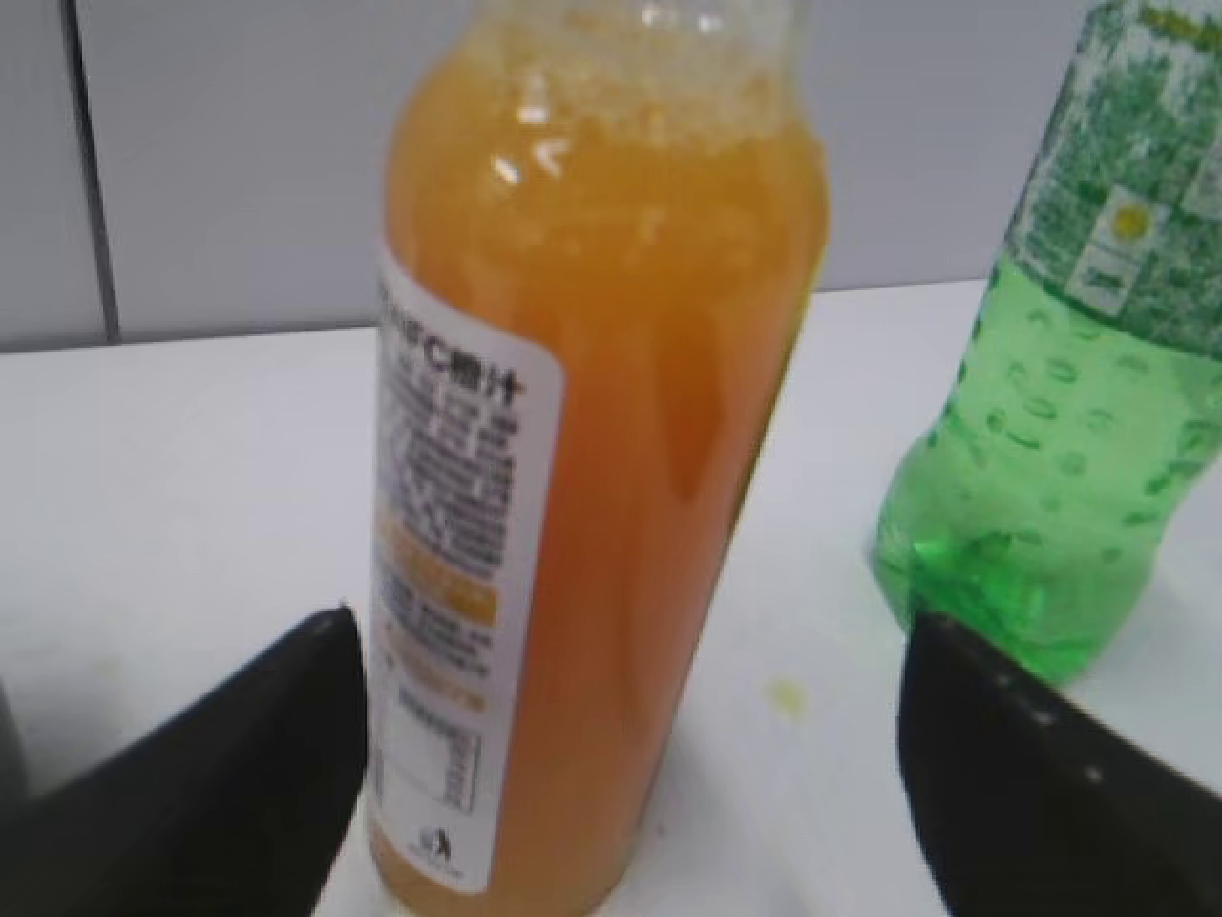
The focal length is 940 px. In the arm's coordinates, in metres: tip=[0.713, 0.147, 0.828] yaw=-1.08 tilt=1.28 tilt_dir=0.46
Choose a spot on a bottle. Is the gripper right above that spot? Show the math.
Bottle: at (594, 440)
Where the gripper would land: (595, 884)
Offset right in the picture ≈ -0.009 m
Offset up in the picture ≈ 0.006 m
Picture right, in the arm's axes = (cos(yaw), sin(yaw)) = (cos(-1.08), sin(-1.08)) = (0.471, -0.882)
Picture up, in the arm's axes = (-sin(yaw), cos(yaw)) = (0.882, 0.471)
Move = offset right × picture right + offset up × picture up = -0.009 × (0.471, -0.882) + 0.006 × (0.882, 0.471) = (0.001, 0.011) m
New position = tip + move = (0.713, 0.147) + (0.001, 0.011) = (0.714, 0.158) m
Distance to move = √(0.001² + 0.011²) = 0.011 m
Lined up (within 0.02 m)? 0.011 < 0.02, so yes
